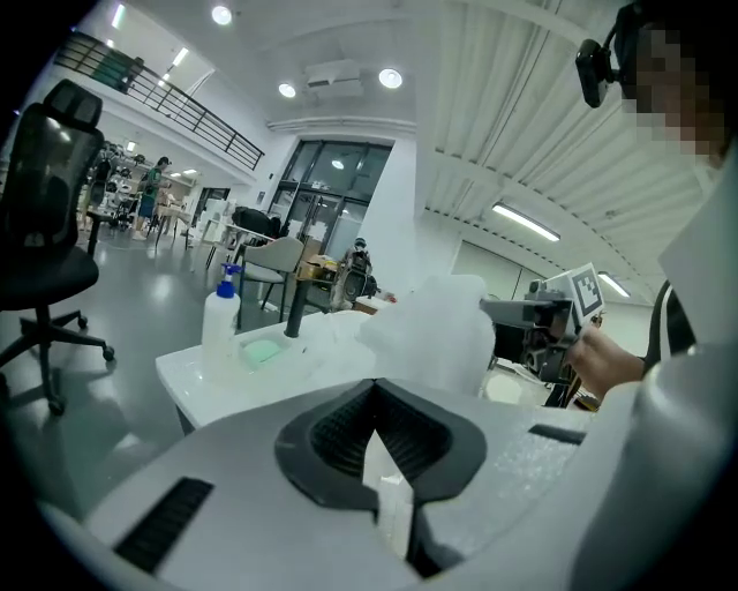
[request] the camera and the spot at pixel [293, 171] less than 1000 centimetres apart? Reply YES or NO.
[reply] YES
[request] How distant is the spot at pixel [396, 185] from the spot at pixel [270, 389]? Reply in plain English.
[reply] The 3D distance between the spot at pixel [270, 389] and the spot at pixel [396, 185] comes to 486 centimetres.
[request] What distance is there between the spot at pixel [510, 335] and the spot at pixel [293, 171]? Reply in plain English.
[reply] Measured point to point, the spot at pixel [510, 335] and the spot at pixel [293, 171] are 719 centimetres apart.
